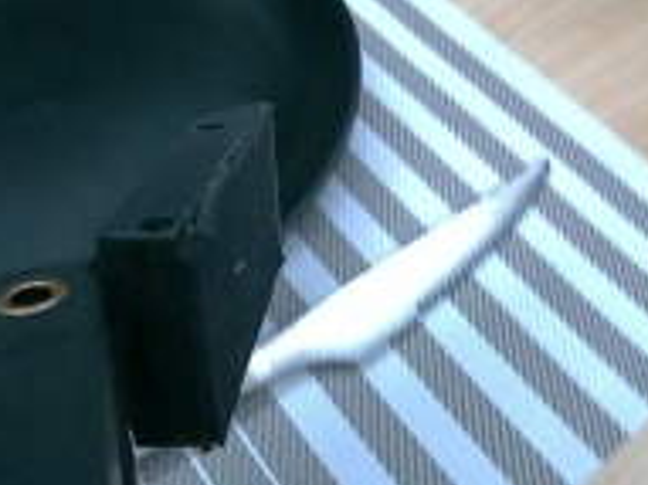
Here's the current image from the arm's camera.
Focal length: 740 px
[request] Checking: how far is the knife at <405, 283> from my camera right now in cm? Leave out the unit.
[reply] 21.8
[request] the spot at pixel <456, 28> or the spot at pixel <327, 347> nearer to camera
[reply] spot at pixel <327, 347>
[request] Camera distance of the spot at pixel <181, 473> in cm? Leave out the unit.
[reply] 19.7
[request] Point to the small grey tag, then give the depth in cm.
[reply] Not in frame.
